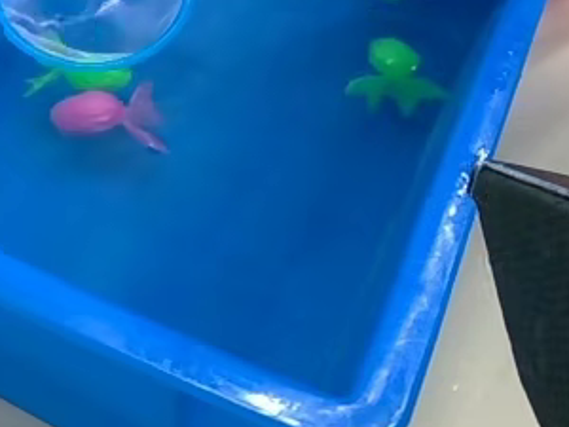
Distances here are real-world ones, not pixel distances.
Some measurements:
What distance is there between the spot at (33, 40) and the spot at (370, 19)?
It's about 156mm.
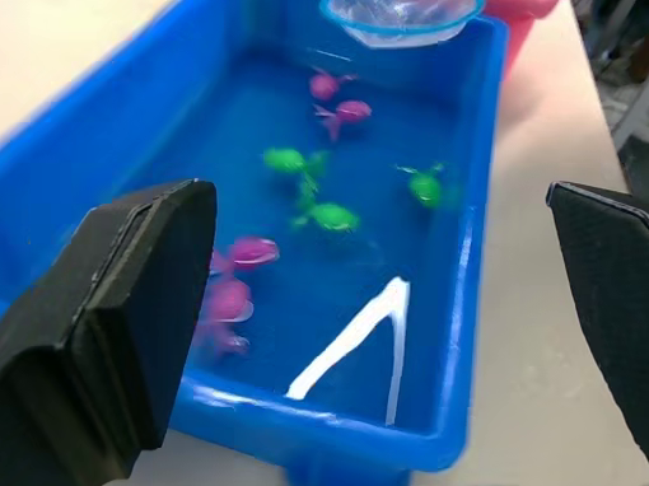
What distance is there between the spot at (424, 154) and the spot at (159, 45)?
It's about 167mm.
